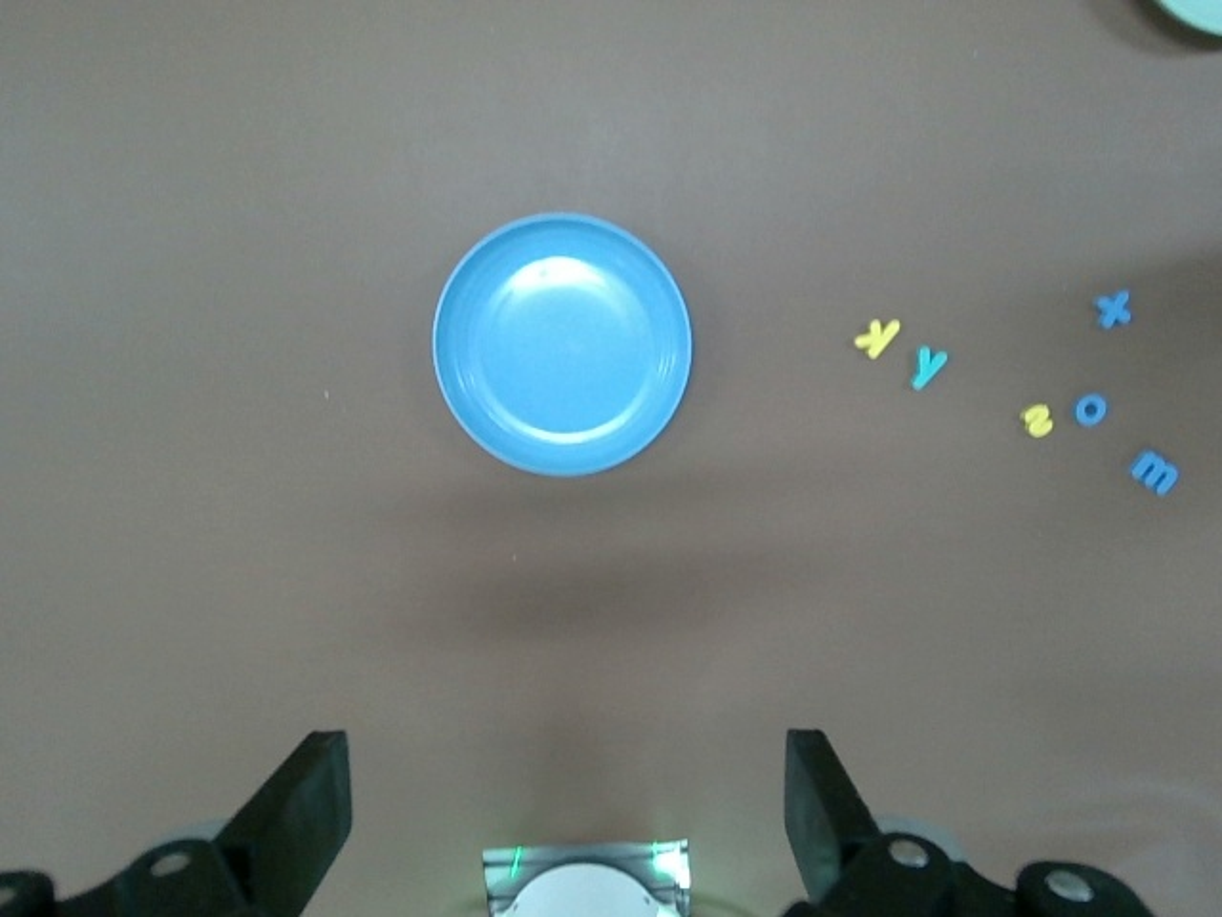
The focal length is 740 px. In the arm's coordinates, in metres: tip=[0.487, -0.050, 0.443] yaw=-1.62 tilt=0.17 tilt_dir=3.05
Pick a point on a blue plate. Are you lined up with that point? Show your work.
Blue plate: pixel (562, 342)
Going straight down, the gripper lands at: (607, 403)
Error right in the image ≈ -0.033 m
Error up in the image ≈ 0.049 m
Image right, in the arm's axes = (cos(yaw), sin(yaw)) = (cos(-1.62), sin(-1.62)) = (-0.049, -0.999)
Image up, in the arm's axes = (-sin(yaw), cos(yaw)) = (0.999, -0.049)
Move = error right × image right + error up × image up = -0.033 × (-0.049, -0.999) + 0.049 × (0.999, -0.049) = (0.051, 0.031) m
Goal = tip + move = (0.487, -0.050) + (0.051, 0.031) = (0.538, -0.019) m
Distance to move = √(0.051² + 0.031²) = 0.060 m
Lined up (within 0.02 m)? 0.060 ≥ 0.02, so no
